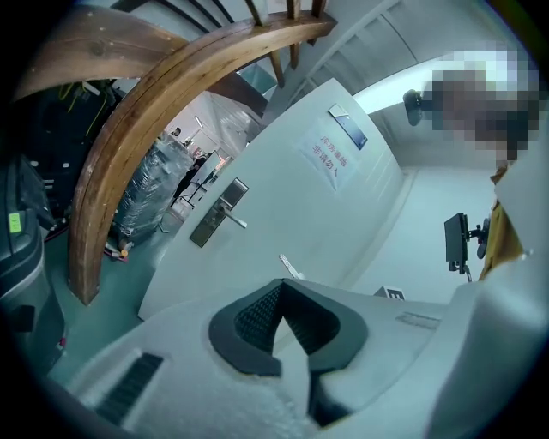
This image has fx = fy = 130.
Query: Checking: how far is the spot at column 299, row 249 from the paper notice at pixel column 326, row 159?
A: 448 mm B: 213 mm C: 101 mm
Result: A
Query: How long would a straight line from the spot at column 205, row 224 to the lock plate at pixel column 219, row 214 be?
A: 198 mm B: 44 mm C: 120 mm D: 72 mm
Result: D
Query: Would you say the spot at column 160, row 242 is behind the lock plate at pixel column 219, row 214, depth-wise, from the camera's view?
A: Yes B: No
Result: A
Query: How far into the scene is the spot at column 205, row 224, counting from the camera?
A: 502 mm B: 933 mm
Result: A
